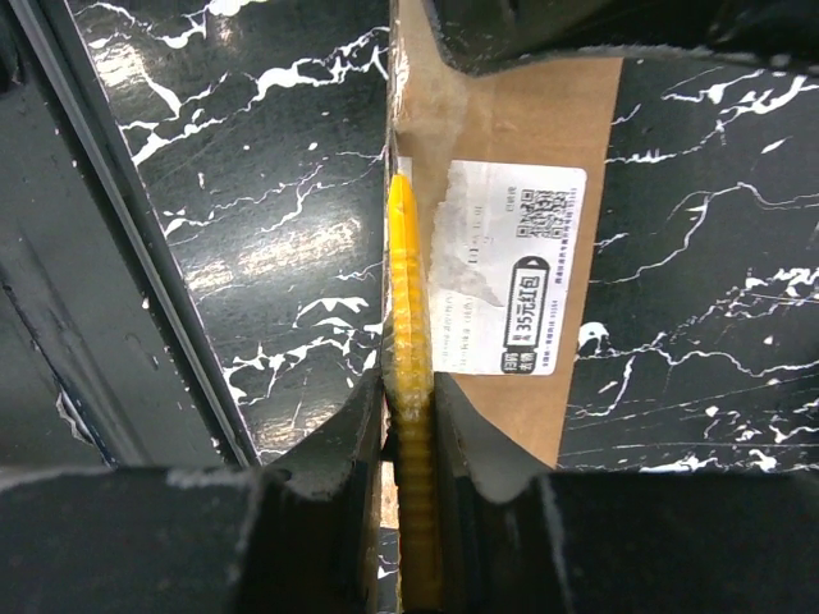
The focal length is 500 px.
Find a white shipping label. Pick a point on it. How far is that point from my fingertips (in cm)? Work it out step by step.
Where the fingertips would meet: at (408, 377), depth: about 14.9 cm
White shipping label: at (507, 223), depth: about 16.8 cm
Forward = object depth - fingertip depth = 16.8 - 14.9 = 1.9 cm
Right of the fingertips: about 3.3 cm
Down from the fingertips: about -4.9 cm
Total distance = sqrt(forward^2 + right^2 + down^2) = sqrt(1.9^2 + 3.3^2 + (-4.9)^2) = 6.2 cm
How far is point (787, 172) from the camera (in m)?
0.239
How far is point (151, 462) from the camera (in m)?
0.282
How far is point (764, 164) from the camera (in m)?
0.237
